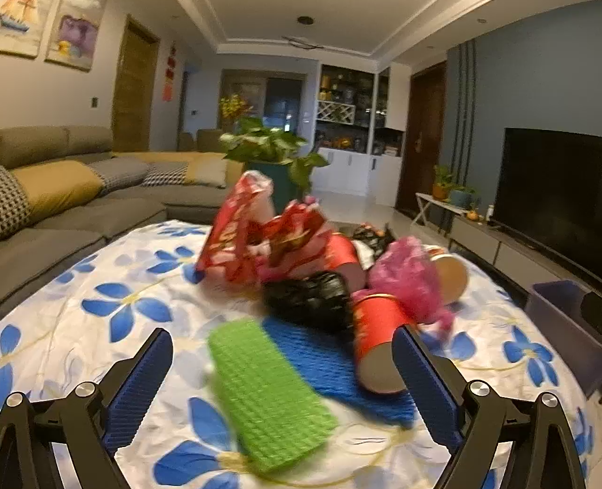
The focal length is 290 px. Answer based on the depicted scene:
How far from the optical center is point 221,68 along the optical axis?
13.788ft

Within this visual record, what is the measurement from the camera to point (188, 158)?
2.145 meters

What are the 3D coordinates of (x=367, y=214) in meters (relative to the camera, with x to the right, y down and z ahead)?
(0.862, -0.389, 3.642)

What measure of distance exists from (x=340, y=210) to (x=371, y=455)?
354.0cm

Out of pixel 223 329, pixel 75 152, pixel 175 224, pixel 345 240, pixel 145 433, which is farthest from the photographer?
pixel 75 152

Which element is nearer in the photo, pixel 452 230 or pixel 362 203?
pixel 452 230

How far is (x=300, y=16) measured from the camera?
291.3 centimetres

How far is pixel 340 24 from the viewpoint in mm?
3055

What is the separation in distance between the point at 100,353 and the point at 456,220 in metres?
2.567

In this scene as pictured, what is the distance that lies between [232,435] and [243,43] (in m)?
5.281

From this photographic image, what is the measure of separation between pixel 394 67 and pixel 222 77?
2908 mm

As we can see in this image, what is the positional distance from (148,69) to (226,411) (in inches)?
146.90

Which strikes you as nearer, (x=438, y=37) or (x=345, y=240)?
(x=345, y=240)

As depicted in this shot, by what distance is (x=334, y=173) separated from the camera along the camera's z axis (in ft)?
16.058

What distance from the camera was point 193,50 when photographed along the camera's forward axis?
3675mm

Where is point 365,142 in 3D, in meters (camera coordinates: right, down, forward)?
(1.155, -1.808, 4.773)

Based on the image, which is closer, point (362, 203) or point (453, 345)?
point (453, 345)

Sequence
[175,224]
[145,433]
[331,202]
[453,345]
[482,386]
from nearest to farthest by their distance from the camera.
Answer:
[482,386] → [145,433] → [453,345] → [175,224] → [331,202]

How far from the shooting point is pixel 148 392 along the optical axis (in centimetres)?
7.7

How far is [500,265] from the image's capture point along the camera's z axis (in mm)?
1649

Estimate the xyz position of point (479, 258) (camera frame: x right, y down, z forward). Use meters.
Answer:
(1.384, 0.094, 1.919)

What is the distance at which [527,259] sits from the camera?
4.555ft

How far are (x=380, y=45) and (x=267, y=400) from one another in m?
4.844
